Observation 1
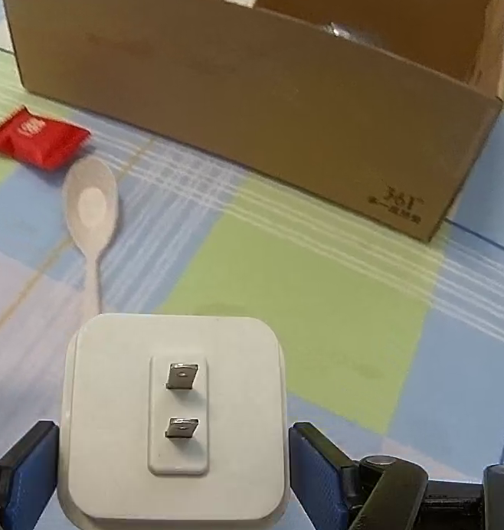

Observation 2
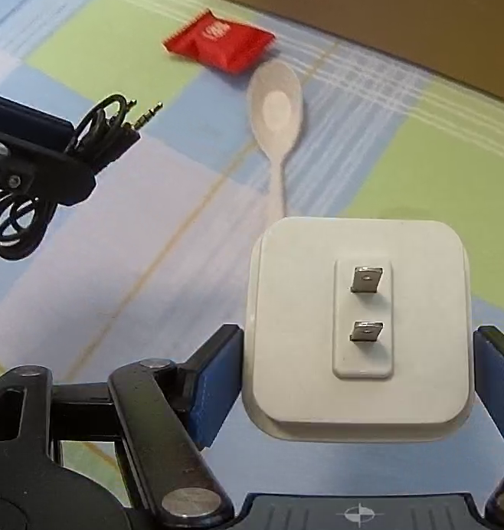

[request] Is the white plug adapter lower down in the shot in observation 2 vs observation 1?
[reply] No.
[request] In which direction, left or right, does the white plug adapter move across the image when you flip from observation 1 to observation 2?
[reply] Right.
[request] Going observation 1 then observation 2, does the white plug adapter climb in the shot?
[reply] Yes.
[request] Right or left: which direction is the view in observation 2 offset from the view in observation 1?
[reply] Left.
